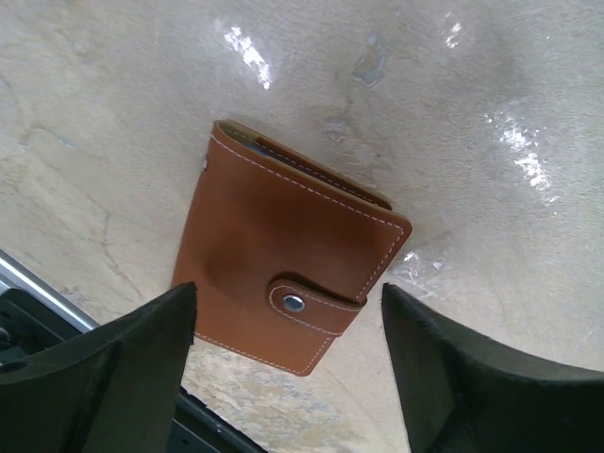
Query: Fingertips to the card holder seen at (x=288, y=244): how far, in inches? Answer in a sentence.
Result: Right now, the card holder is 0.9 inches from the gripper tips.
